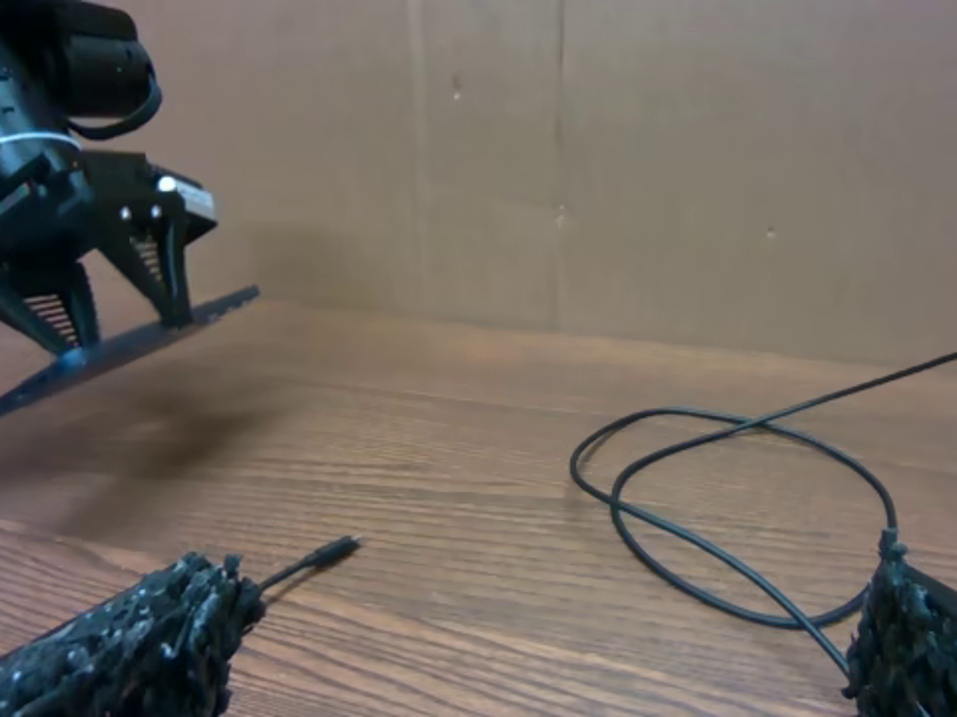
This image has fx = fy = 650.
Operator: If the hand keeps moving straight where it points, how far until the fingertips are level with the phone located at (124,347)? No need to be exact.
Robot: Looks like 24 centimeters.
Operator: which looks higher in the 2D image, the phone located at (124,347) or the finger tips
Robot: The phone located at (124,347) is higher in the 2D image.
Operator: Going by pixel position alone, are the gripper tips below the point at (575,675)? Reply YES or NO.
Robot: NO.
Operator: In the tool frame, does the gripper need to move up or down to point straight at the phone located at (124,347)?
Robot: It's down.
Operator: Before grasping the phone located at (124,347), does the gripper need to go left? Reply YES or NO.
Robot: YES
